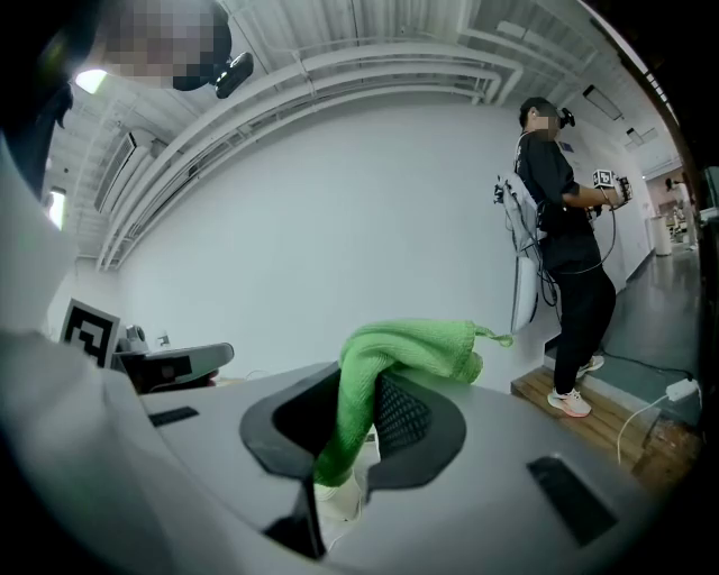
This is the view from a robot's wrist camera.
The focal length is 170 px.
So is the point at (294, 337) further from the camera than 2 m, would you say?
no
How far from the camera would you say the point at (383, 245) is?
The image puts the point at (383, 245) at a depth of 1.007 m.
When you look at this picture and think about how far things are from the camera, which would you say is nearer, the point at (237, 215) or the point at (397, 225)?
Measured from the camera, the closer of the point at (237, 215) and the point at (397, 225) is the point at (397, 225).
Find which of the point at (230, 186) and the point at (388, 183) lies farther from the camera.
Between the point at (230, 186) and the point at (388, 183), the one lying at greater depth is the point at (230, 186).
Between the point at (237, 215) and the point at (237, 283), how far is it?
Going straight from the point at (237, 283) to the point at (237, 215) covers 0.563 m.
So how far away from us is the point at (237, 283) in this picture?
In camera coordinates, the point at (237, 283) has a depth of 1.135 m.
